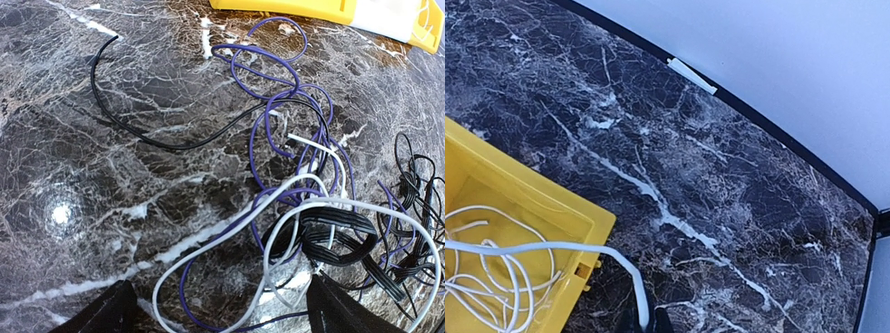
- Give me the range from the camera to the bin at pixel (x=515, y=167).
- 15.0 cm
- Is the surface at (x=522, y=253) nearer the camera than the surface at (x=712, y=86) is?
- yes
- How far off is the surface at (x=645, y=79) from the surface at (x=712, y=86)?
- 9.9 cm
- Can you tell how far the surface at (x=661, y=139) is from the camera?
- 28.1 cm
- Let me know the depth of the surface at (x=645, y=79).
- 29.8 cm
